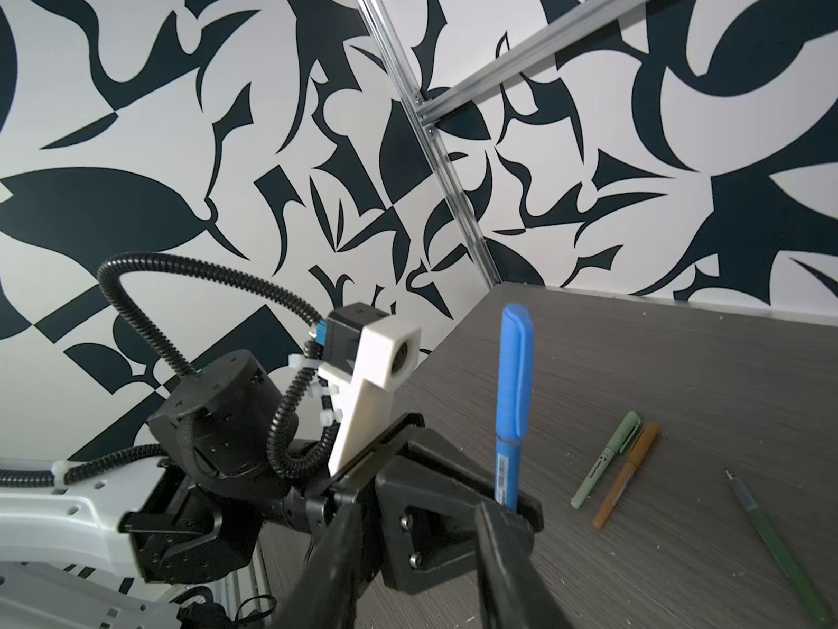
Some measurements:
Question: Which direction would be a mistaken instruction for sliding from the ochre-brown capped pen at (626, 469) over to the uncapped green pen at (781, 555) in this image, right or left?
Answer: left

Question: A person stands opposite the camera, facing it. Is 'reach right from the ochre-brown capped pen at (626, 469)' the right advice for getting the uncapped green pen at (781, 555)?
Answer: no

